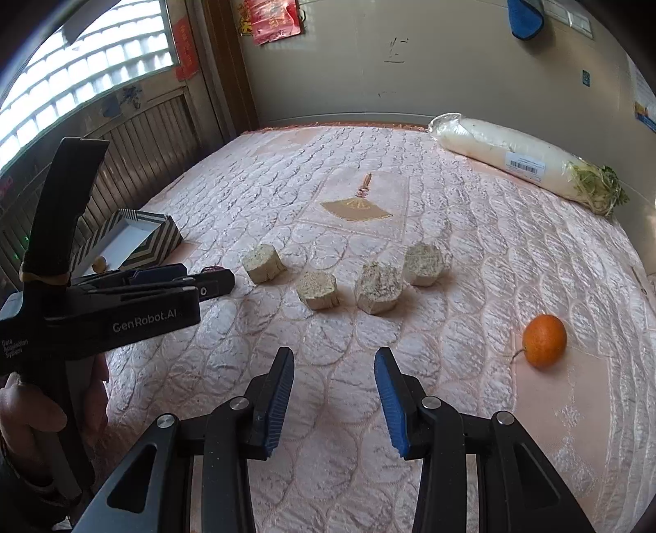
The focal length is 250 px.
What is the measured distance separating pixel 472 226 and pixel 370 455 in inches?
8.29

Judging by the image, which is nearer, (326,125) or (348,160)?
(348,160)

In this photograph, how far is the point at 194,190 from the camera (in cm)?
35.5

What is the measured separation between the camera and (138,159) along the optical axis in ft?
1.366

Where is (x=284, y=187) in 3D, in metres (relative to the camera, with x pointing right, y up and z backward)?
(-0.057, 0.131, -0.296)

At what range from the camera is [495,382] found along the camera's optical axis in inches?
4.65

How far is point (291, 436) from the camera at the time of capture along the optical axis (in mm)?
119

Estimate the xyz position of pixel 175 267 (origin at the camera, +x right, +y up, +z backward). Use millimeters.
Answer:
(-137, 21, -194)

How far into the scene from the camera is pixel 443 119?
0.961 ft

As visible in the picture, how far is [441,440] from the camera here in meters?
0.058

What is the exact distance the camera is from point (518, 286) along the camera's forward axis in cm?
15.7

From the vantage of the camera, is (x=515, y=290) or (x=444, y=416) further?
(x=515, y=290)

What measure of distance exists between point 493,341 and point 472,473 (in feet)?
0.274

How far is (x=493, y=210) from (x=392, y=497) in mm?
274

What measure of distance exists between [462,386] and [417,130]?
1.594 ft

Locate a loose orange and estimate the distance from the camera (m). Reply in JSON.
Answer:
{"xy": [544, 340], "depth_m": 0.103}

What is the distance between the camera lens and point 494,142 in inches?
9.67

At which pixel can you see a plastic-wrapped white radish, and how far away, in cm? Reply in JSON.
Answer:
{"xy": [512, 158], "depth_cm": 24.0}

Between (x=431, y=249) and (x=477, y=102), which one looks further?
(x=477, y=102)
